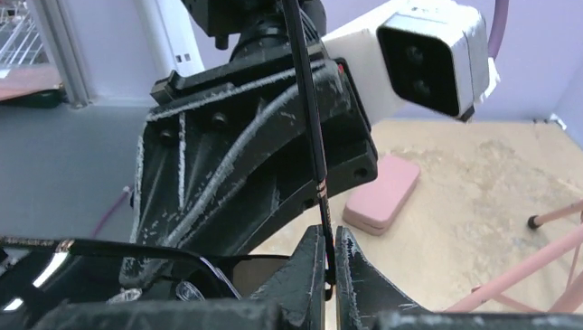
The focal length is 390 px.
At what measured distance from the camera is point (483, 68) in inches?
6.49

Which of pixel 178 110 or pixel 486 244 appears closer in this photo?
pixel 178 110

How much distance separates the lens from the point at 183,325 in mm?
33

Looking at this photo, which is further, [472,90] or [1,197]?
[1,197]

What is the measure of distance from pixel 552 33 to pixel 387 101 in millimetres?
803

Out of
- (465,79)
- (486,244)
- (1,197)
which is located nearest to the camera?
(465,79)

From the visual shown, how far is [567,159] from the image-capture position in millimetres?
730

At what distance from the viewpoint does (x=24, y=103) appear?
774 mm

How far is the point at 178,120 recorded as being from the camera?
7.60 inches

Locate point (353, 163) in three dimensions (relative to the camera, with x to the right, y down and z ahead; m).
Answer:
(0.031, -0.001, 0.193)

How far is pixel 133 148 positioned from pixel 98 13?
0.244 metres

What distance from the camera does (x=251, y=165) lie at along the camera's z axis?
0.174m

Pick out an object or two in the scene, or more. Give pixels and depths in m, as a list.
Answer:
- black sunglasses [35,304]: 0.153 m
- pink oblong case [381,191]: 0.594 m

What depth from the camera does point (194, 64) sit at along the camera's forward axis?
49.1cm

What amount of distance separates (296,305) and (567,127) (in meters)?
1.007

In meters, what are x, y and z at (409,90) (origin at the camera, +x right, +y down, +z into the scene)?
(0.057, -0.035, 0.185)

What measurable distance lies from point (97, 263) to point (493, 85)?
18.7 centimetres

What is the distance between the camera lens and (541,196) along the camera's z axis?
2.097 ft
